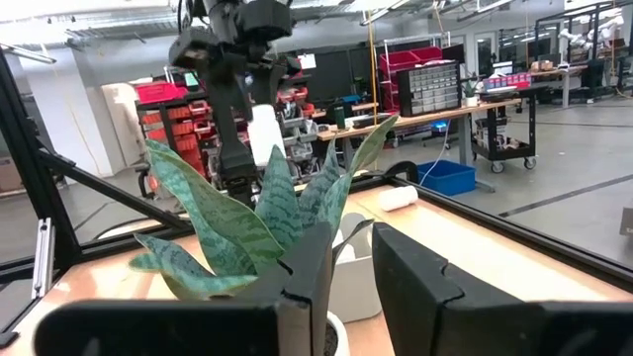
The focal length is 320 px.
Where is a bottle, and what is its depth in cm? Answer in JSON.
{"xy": [397, 198], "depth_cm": 65.8}
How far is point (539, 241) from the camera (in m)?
0.439
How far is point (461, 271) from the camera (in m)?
0.069
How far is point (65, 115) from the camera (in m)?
4.648
